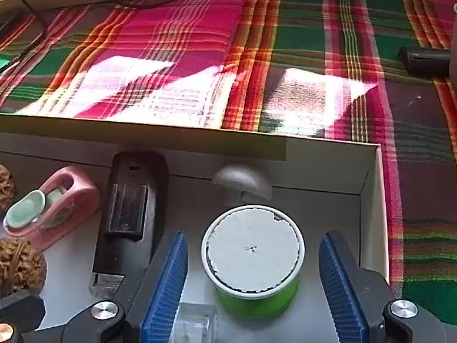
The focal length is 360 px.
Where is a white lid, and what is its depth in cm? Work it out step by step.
Pixel: (253, 247)
Edges: (215, 283), (289, 218)
Span in pixels = sqrt((289 - 215)^2 + (283 - 218)^2) = 98 px
True span: about 3.3 cm
Distance = focal length * true span / span in pixels = 360 * 3.3 / 98 = 12.1 cm
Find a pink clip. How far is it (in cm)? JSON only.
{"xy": [83, 196], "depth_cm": 15.1}
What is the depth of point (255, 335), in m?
0.124
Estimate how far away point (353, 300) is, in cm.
8.1
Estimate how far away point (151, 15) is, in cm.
29.4
